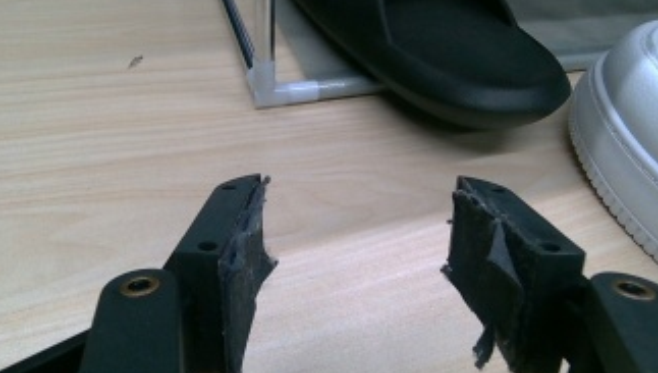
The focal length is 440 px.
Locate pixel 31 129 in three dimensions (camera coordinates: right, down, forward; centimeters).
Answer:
(-14.7, -2.8, 21.4)

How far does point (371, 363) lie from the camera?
14.3cm

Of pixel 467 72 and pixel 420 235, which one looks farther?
pixel 467 72

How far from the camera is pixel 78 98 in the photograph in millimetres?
235

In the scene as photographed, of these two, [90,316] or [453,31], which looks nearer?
[90,316]

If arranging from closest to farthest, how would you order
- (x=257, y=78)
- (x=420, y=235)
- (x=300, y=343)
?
1. (x=300, y=343)
2. (x=420, y=235)
3. (x=257, y=78)

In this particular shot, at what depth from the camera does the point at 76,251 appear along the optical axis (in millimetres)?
165

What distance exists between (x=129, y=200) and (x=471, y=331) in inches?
5.70

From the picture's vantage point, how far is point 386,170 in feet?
0.699

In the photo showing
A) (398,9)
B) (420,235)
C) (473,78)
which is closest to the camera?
(420,235)

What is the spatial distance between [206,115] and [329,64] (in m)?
0.087

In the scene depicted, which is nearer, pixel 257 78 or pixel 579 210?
pixel 579 210

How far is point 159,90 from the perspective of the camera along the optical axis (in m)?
0.247

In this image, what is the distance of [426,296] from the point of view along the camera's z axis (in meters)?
0.164

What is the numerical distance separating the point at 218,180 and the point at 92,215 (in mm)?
53

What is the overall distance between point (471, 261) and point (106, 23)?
0.304m

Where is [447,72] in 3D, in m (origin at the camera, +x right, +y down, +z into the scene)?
(0.055, -0.054, 0.209)

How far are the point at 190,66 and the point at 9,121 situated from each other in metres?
0.099

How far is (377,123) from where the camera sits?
0.787 ft

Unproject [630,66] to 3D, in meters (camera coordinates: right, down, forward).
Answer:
(0.139, -0.055, 0.205)

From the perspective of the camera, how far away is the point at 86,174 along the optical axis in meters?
0.195

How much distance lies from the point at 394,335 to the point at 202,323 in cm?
9.4

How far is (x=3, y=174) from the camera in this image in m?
0.191
